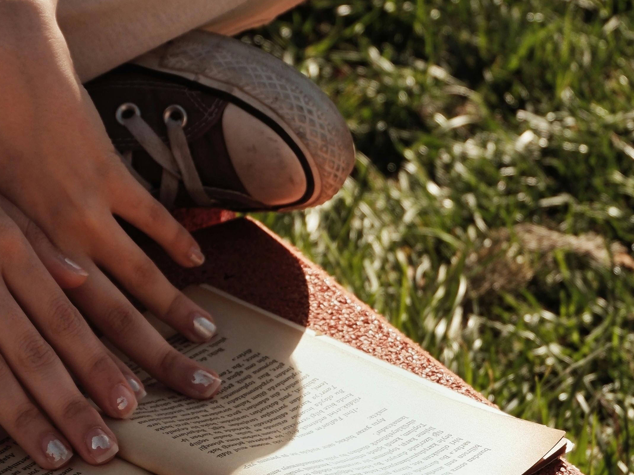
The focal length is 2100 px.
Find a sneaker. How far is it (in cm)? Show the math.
Pixel: (223, 125)
Edges: (86, 86), (350, 165)
Apparent size = sqrt((350 - 86)^2 + (165 - 86)^2) = 276 px
Real size ≈ 11.5 cm
Depth = focal length * real size / apparent size = 2100 * 11.5 / 276 = 87.5 cm
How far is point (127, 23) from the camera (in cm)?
87.2
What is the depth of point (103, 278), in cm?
76.6
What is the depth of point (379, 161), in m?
1.136
